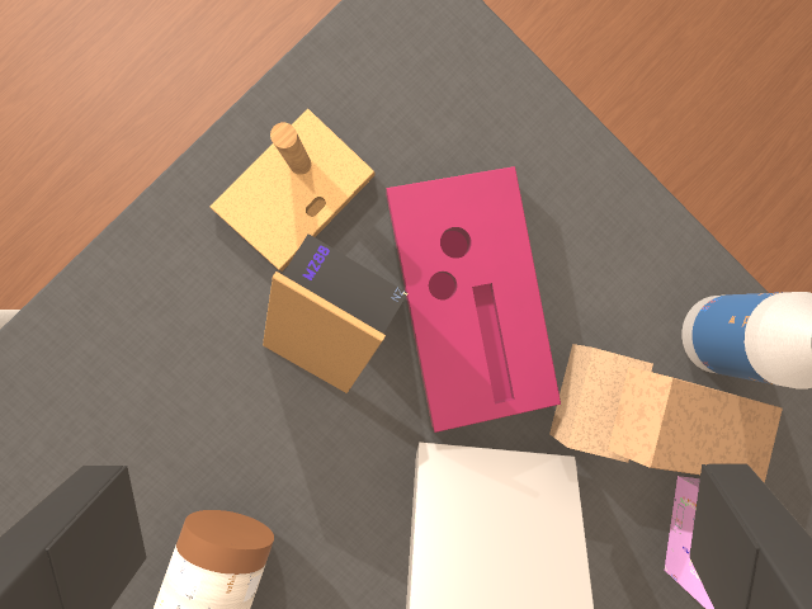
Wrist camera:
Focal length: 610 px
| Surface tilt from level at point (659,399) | 64° |
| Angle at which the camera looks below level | 88° |
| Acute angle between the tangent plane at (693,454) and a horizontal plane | 25° |
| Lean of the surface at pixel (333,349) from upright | 25° |
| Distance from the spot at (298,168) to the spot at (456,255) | 5 in |
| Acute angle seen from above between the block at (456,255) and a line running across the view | 79° |
